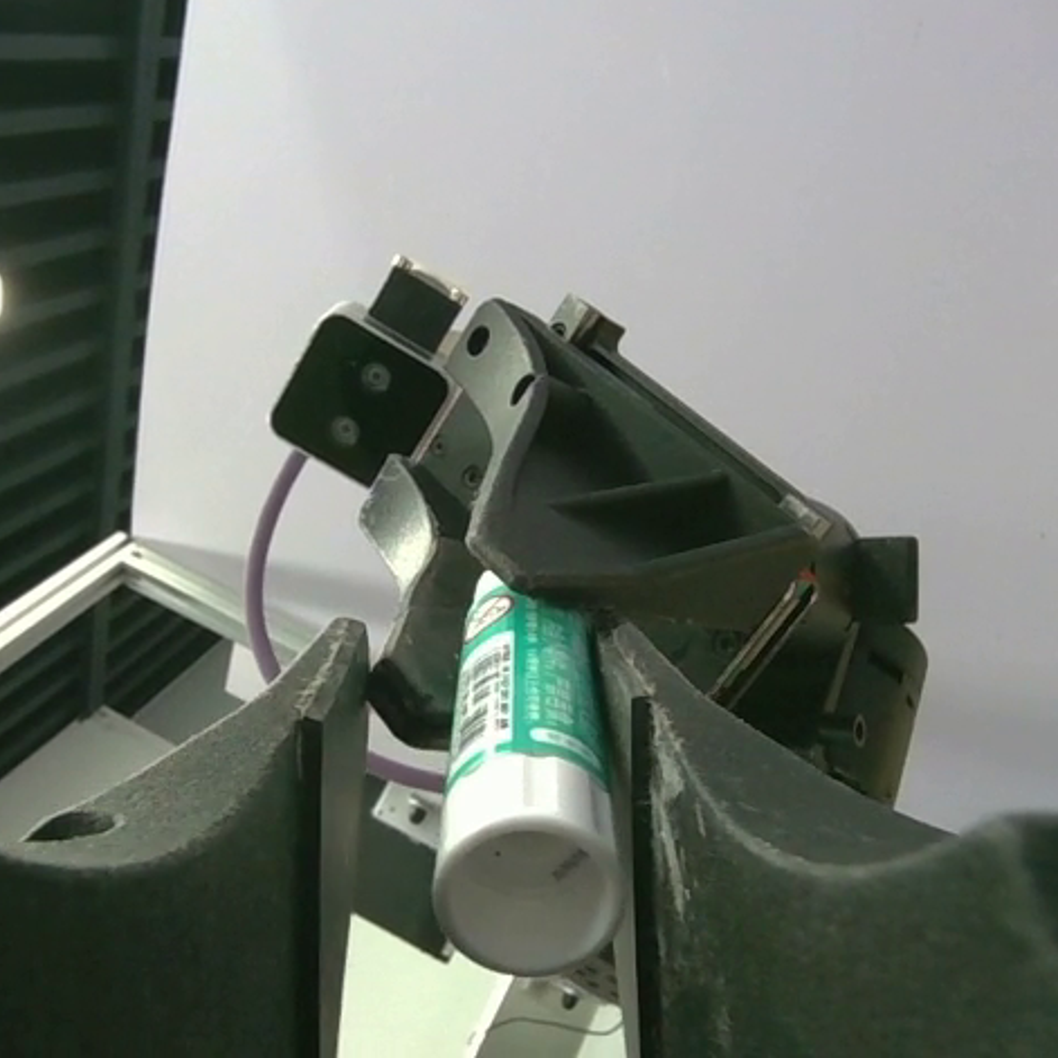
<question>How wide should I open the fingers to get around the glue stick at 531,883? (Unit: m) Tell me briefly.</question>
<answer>About 0.02 metres.</answer>
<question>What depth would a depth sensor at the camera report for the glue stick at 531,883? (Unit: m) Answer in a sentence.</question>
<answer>That's 0.10 metres.</answer>
